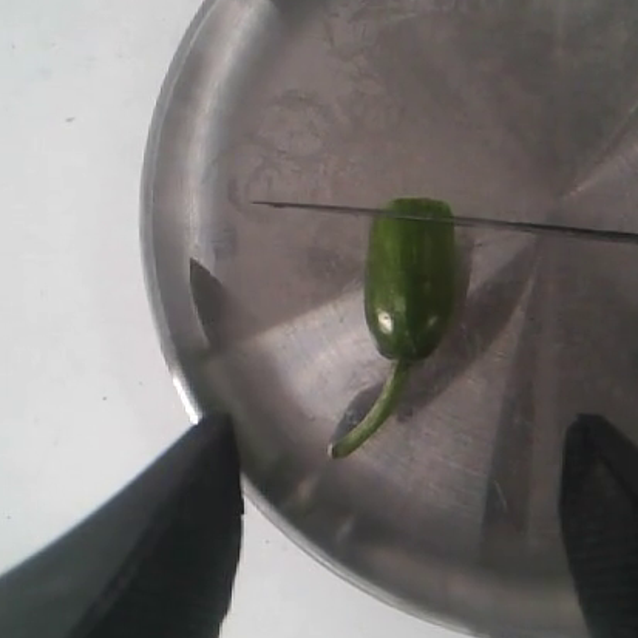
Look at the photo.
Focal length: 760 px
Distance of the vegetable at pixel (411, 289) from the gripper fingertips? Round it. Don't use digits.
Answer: ten centimetres
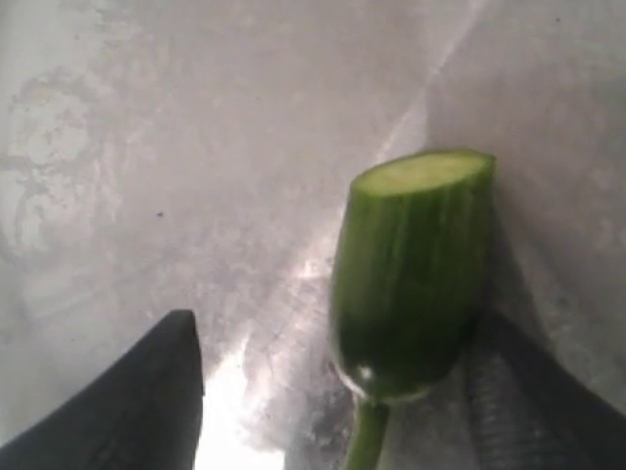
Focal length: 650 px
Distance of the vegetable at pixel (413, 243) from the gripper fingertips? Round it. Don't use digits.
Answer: three centimetres
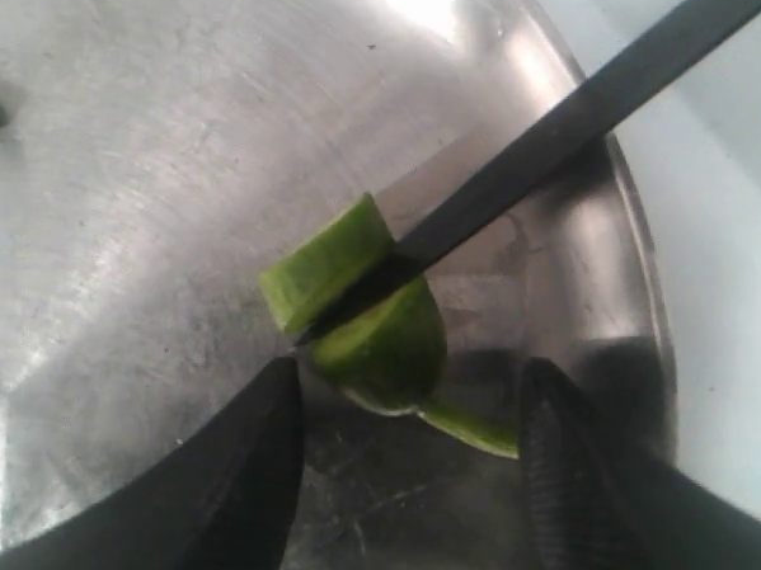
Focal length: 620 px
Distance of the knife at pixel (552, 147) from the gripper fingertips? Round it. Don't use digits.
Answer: seven centimetres
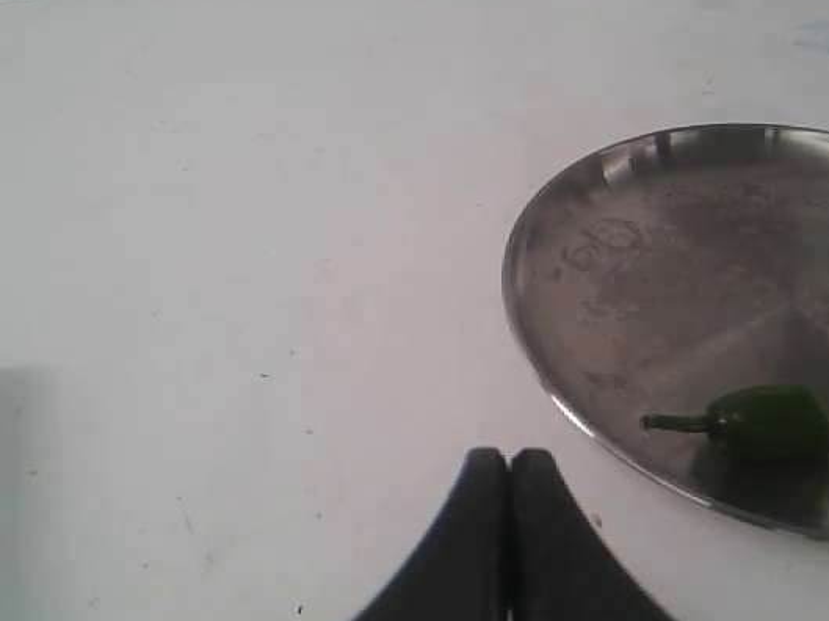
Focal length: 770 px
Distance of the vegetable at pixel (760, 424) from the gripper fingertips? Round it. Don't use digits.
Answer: seventeen centimetres
